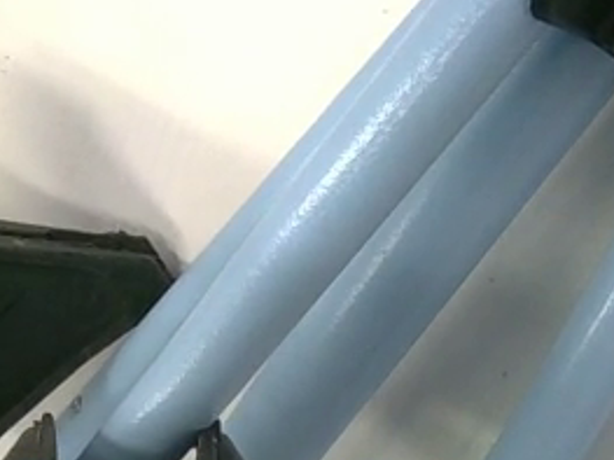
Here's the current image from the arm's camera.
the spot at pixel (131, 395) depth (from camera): 5.2in
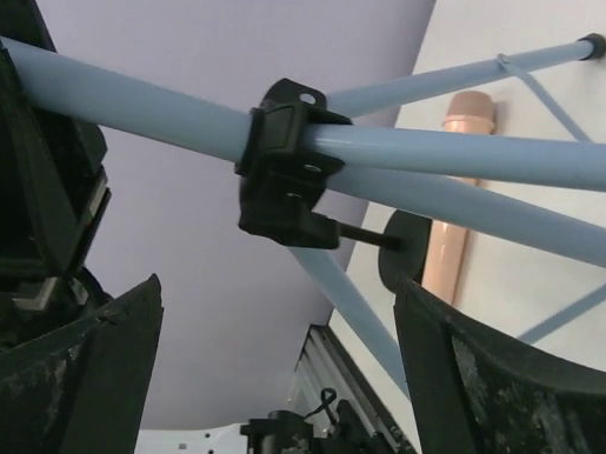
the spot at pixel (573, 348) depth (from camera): 12.7in
